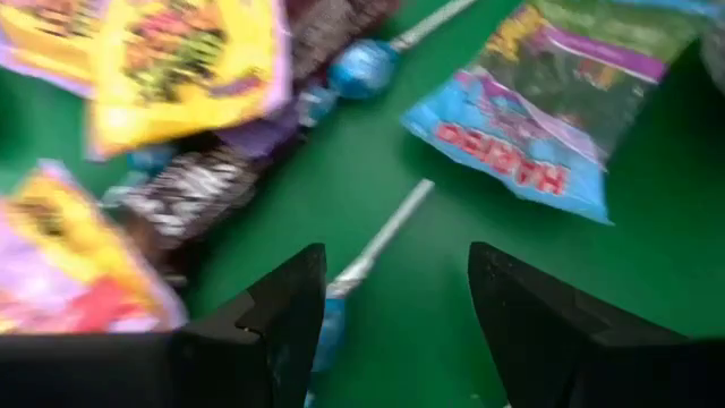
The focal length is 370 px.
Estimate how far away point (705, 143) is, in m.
0.133
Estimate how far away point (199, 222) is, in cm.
11.9
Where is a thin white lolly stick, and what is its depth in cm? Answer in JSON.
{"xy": [354, 275], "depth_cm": 12.9}
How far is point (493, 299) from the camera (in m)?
0.090
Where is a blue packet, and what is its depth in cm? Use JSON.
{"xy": [529, 115], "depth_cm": 12.8}
